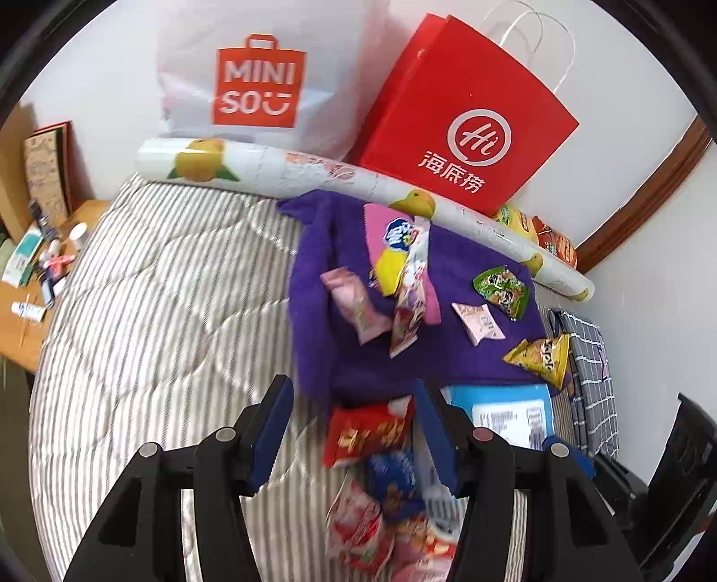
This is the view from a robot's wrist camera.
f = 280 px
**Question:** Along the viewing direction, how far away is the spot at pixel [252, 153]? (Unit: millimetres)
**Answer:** approx. 233 mm

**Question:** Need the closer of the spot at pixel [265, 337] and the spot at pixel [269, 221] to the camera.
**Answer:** the spot at pixel [265, 337]

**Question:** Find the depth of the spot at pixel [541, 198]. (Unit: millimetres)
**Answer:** approx. 467 mm

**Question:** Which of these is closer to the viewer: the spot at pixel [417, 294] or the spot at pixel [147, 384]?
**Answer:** the spot at pixel [147, 384]

